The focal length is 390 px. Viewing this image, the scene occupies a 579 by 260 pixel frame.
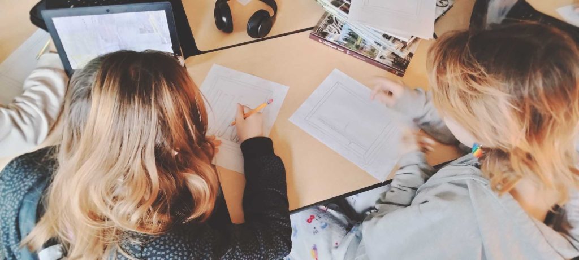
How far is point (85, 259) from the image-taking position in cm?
71

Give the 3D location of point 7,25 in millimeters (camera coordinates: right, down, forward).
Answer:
(-792, -293, 1098)

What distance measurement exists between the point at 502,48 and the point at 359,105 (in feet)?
1.26

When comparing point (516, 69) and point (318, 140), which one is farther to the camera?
point (318, 140)

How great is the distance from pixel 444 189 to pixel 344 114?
30cm

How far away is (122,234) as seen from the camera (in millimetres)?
733

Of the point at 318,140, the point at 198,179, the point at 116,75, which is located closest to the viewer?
the point at 116,75

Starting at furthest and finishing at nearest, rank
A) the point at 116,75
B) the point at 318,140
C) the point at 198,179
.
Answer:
the point at 318,140
the point at 198,179
the point at 116,75

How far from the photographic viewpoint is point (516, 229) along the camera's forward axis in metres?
0.73

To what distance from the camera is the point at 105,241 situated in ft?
2.39

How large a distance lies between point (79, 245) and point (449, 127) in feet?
2.64

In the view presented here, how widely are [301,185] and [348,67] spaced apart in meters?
0.38

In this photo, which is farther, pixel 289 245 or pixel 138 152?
pixel 289 245

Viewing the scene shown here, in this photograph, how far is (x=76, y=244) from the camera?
0.72 metres

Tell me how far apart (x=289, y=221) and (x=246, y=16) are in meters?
0.63

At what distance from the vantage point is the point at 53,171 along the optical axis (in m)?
0.81

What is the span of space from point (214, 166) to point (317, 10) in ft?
1.95

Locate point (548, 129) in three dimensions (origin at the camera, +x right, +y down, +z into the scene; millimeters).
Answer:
(458, -1, 691)

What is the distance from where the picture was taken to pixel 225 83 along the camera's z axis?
3.43 feet

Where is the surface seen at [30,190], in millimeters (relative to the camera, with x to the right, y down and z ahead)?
(-524, 122, 791)

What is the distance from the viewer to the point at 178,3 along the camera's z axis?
1201 millimetres

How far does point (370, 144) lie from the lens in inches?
38.3
